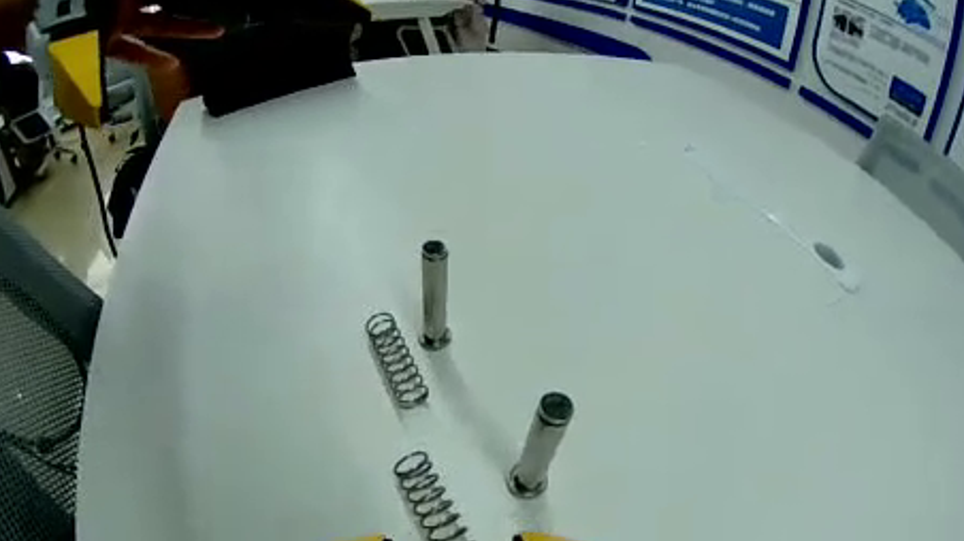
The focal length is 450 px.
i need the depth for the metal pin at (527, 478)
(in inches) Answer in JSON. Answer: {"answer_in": 6.6}
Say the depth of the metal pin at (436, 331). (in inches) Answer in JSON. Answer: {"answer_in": 8.8}
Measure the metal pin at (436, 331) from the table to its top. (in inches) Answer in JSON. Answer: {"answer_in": 2.3}
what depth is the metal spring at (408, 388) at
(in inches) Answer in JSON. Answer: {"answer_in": 8.2}
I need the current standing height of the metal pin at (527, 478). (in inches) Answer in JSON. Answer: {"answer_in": 2.3}
